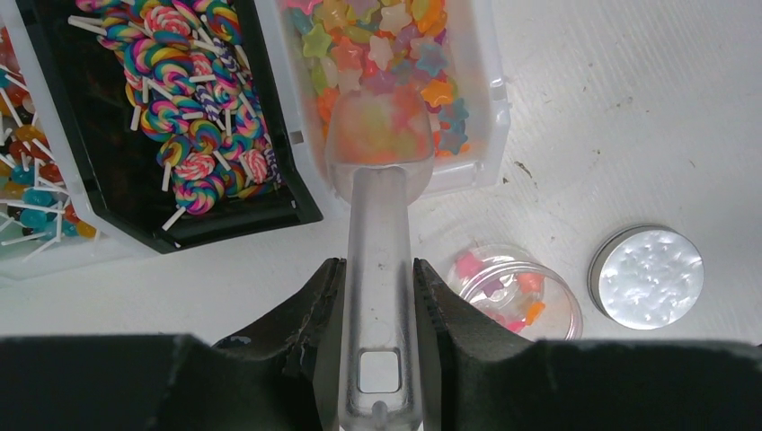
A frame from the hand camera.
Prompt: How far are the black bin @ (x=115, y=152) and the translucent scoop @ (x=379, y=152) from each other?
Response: Roughly 178 millimetres.

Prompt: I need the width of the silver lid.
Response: Roughly 87 millimetres.

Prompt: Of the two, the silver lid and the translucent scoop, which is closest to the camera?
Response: The translucent scoop.

